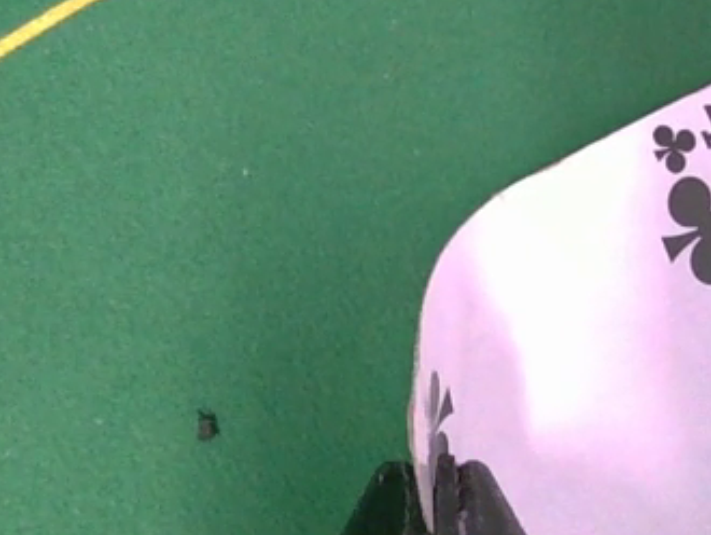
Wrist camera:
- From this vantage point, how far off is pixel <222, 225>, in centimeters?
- 10.4 cm.
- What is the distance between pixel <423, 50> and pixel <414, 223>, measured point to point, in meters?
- 0.022 m.
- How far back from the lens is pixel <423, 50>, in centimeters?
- 10.5 cm.
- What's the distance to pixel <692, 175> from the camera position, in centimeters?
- 10.9 cm.
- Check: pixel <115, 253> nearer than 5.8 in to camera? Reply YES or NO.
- YES.
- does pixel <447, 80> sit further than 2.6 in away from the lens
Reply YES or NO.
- YES.
